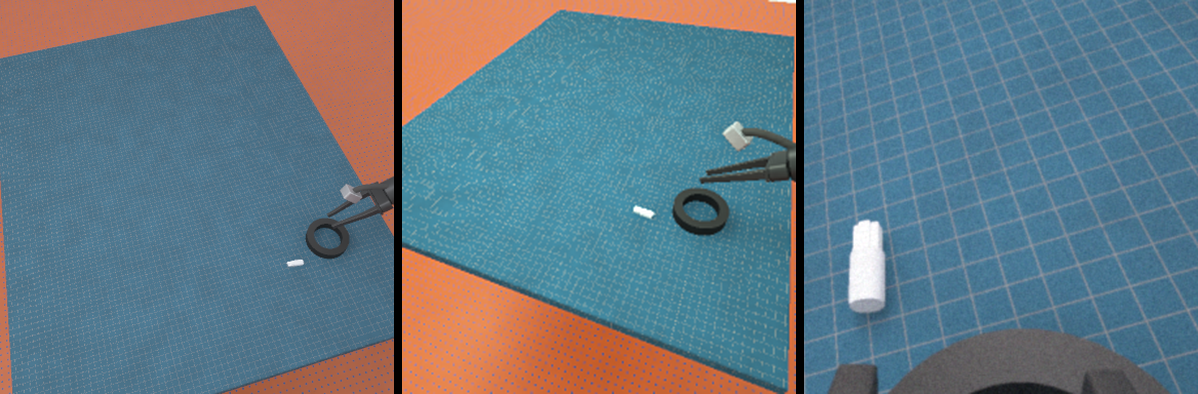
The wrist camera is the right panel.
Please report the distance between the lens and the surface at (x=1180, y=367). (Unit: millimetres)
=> 183mm
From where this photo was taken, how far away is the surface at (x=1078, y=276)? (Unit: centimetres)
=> 21cm
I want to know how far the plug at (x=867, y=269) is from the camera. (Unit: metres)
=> 0.21m
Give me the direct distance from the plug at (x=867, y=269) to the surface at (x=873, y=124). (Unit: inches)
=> 4in
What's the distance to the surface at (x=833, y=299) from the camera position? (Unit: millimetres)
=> 218mm
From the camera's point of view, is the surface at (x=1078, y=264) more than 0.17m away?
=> Yes
